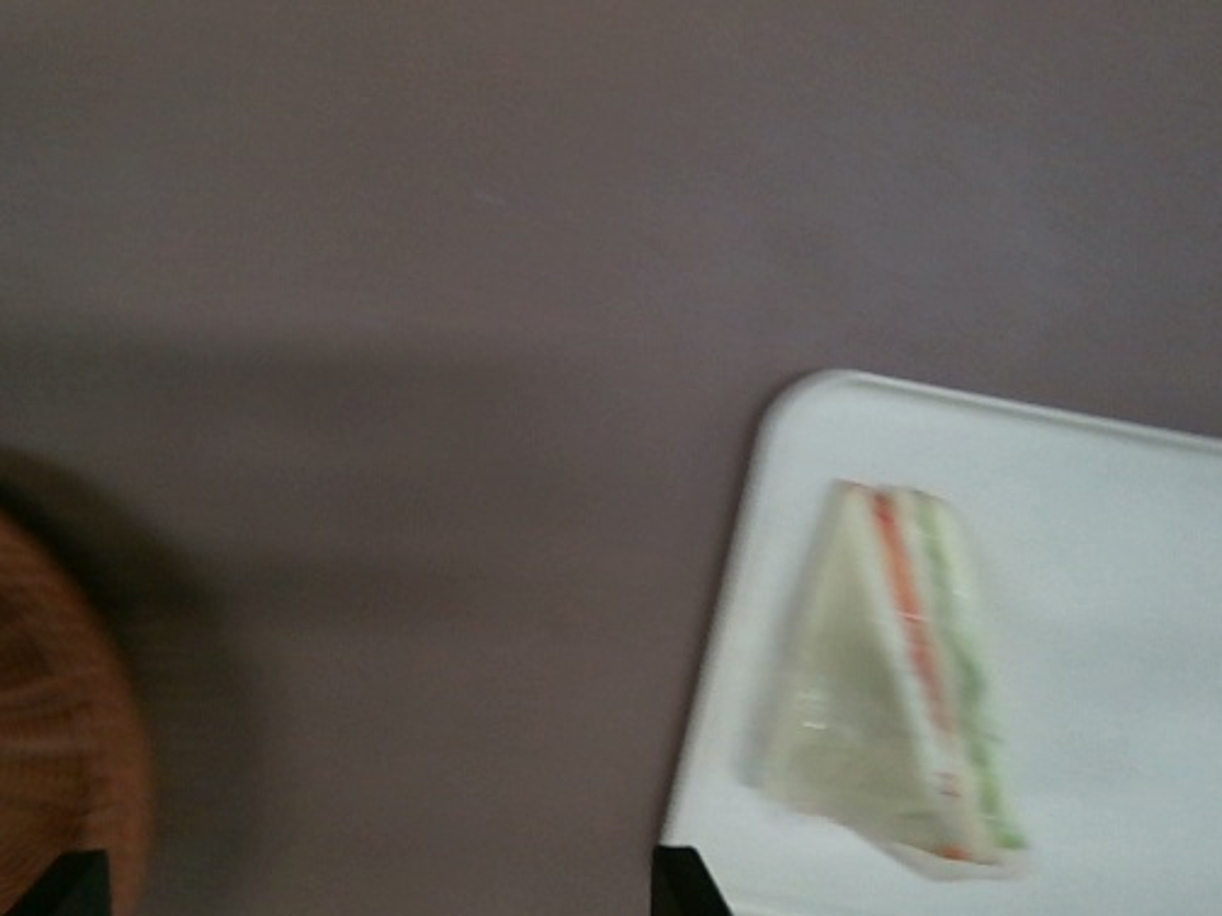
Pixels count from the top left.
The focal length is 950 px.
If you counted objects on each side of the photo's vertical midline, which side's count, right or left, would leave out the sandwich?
left

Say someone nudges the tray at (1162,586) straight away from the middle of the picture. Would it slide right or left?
right

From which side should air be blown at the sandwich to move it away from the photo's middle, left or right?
left

